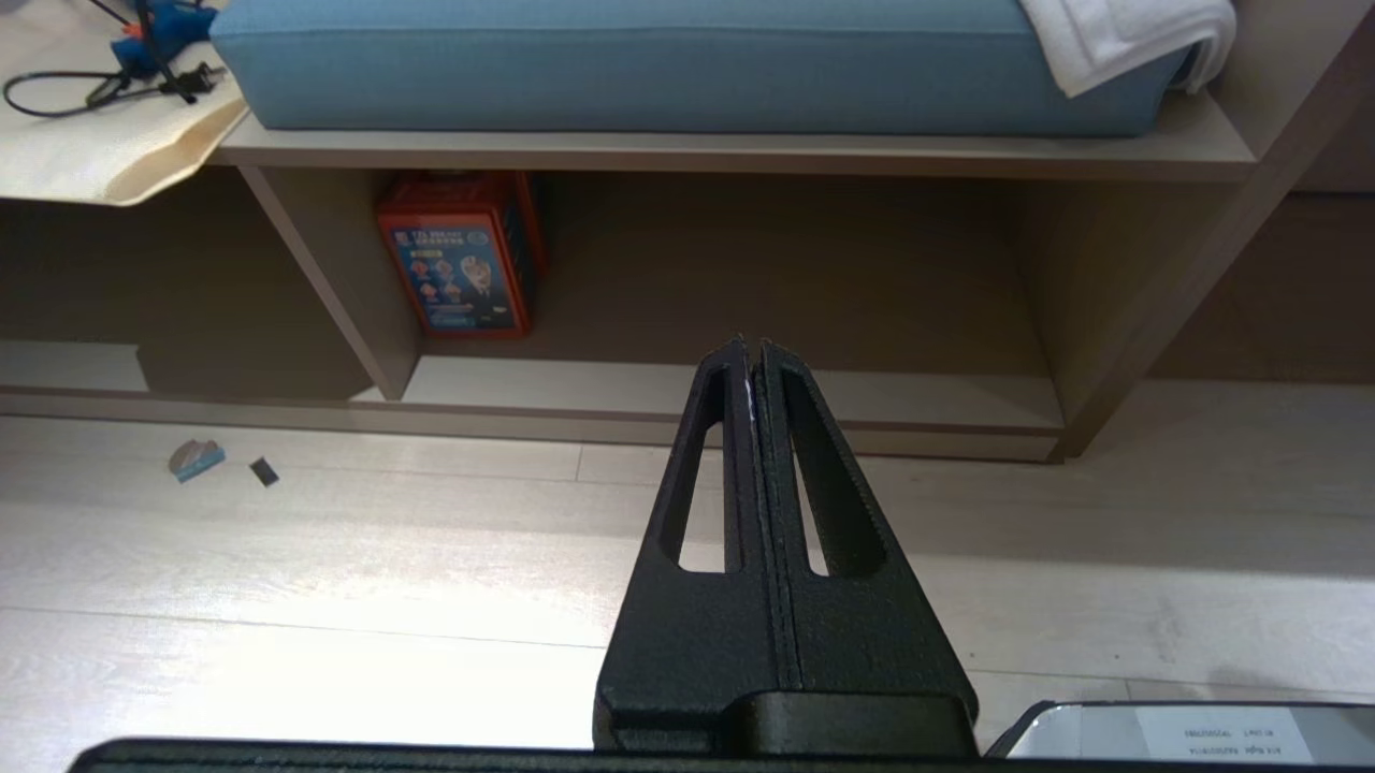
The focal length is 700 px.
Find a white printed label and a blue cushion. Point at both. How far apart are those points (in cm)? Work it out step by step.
White printed label: pixel (1196, 733), depth ≈ 44.7 cm
Blue cushion: pixel (479, 66), depth ≈ 51.5 cm
Difference across the image ≈ 66.7 cm
Depth difference = 51.5 - 44.7 = 6.8 cm
Total distance = √(difference across the image² + depth difference²) = √(66.7² + 6.8²) = 67.0 cm
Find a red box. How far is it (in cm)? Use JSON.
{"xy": [451, 216], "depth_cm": 74.8}
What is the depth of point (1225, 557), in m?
0.77
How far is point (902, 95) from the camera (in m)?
0.52
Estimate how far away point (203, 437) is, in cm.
89.7
